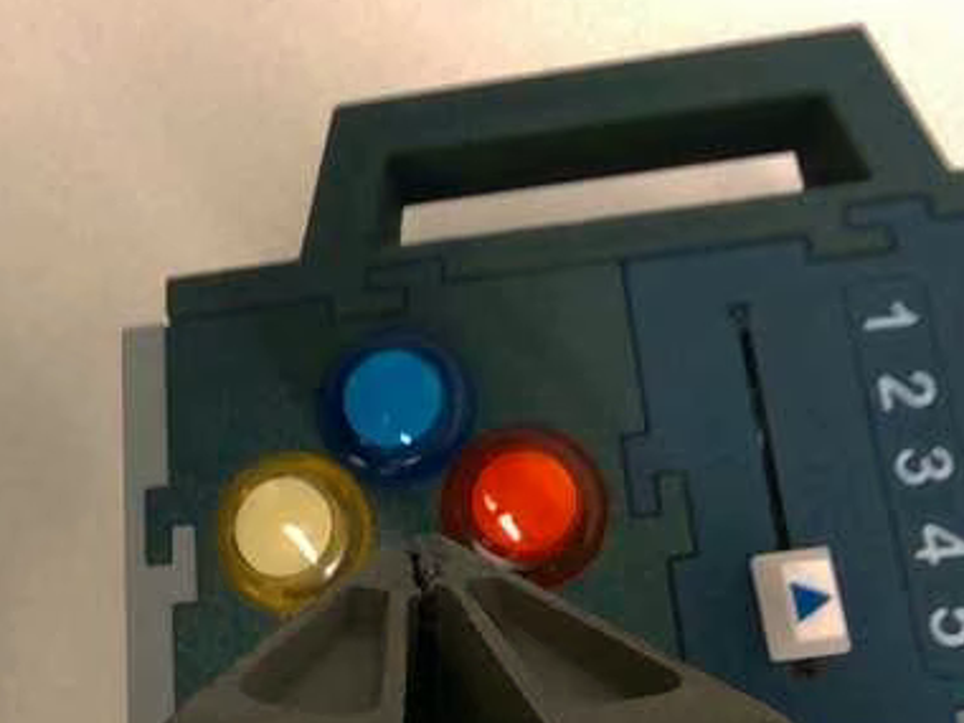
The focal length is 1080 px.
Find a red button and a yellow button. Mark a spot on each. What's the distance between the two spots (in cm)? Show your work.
Red button: at (523, 503), depth ≈ 20.5 cm
Yellow button: at (293, 531), depth ≈ 21.2 cm
Gap in the image plane ≈ 4.5 cm
Depth gap = 21.2 − 20.5 = 0.7 cm
Distance = √(gap in the image plane² + depth gap²) = √(4.5² + 0.7²) = 4.6 cm
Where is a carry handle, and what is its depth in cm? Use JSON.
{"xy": [607, 158], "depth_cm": 24.1}
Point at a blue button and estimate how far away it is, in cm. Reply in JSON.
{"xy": [399, 407], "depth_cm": 21.5}
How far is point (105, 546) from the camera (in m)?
0.318
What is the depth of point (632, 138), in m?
0.237
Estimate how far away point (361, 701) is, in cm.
8.9
